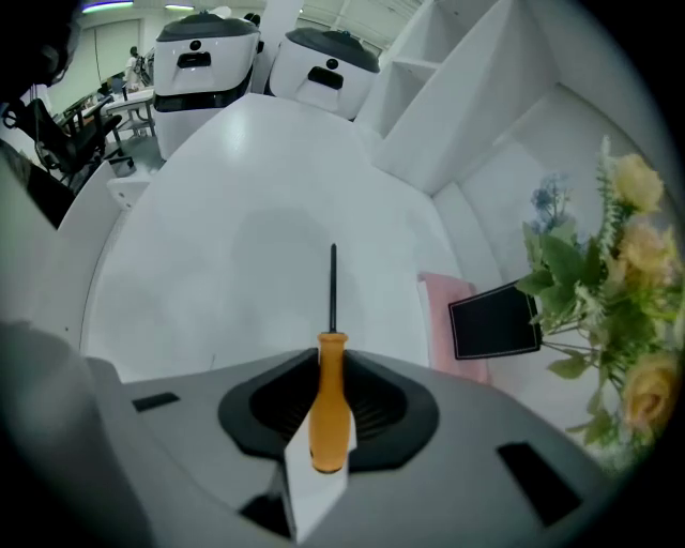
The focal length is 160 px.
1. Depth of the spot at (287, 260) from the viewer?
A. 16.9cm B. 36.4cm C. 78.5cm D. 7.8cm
A.
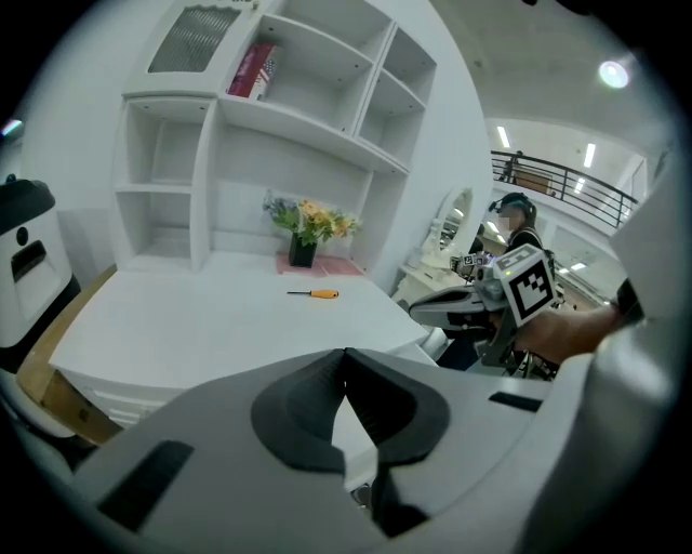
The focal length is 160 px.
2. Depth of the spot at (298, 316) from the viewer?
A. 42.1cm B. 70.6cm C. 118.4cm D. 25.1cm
A.
